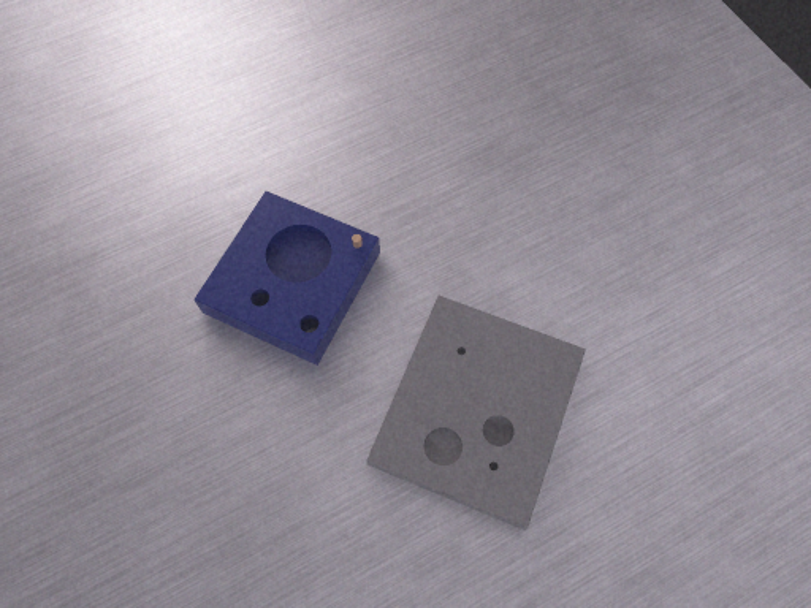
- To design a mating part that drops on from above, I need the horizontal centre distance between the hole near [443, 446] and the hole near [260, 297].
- 14.1 cm.
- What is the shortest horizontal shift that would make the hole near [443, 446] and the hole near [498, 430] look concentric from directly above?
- 3.3 cm.
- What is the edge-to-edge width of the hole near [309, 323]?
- 1.1 cm.
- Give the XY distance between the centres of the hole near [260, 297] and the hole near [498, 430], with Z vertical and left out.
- 16.3 cm.
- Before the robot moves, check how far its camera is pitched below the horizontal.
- 65°.
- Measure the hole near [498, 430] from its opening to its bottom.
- 0.8 cm.
